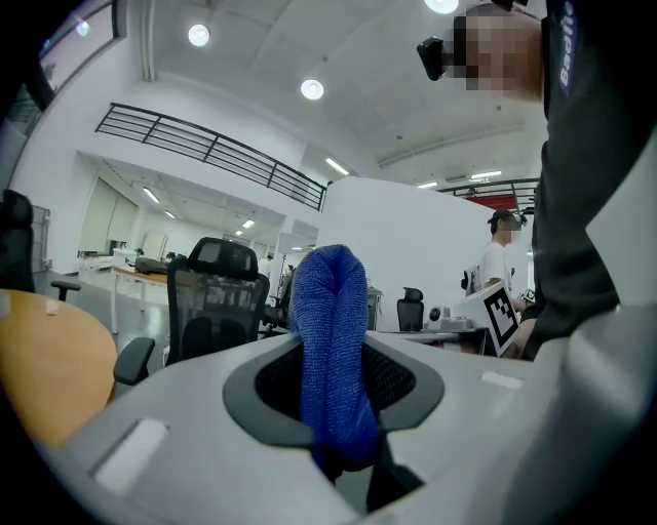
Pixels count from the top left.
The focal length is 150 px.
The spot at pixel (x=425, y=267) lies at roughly 193 centimetres from the camera.
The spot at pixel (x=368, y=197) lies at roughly 302 centimetres from the camera.
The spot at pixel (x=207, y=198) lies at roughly 304 centimetres from the camera.
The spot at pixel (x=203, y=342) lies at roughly 54 centimetres from the camera.
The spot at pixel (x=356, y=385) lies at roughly 8 centimetres from the camera.
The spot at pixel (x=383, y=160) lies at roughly 532 centimetres from the camera.
